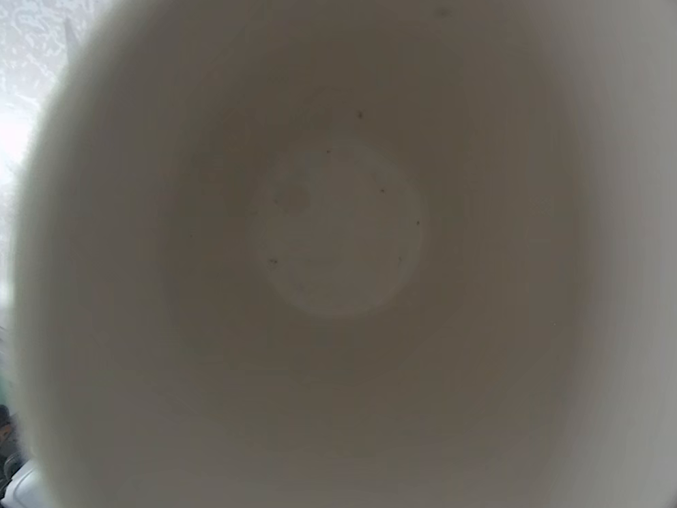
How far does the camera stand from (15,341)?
0.050 metres

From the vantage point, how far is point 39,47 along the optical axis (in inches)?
25.16

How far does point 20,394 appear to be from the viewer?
50 mm

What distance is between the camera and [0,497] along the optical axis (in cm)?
39.3

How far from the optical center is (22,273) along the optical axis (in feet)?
0.165

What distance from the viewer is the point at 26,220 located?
0.050 m

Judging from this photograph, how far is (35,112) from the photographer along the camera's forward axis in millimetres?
658
